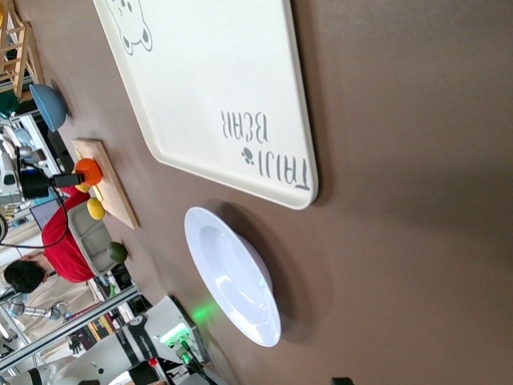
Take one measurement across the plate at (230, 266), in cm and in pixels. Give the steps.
Actual size: about 20.7 cm
Edges: (195, 208), (276, 343)
Size in pixels = sqrt((276 - 195)^2 + (343 - 208)^2) = 157 px
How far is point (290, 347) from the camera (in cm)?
56.6
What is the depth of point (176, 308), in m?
1.07
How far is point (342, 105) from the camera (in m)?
0.27
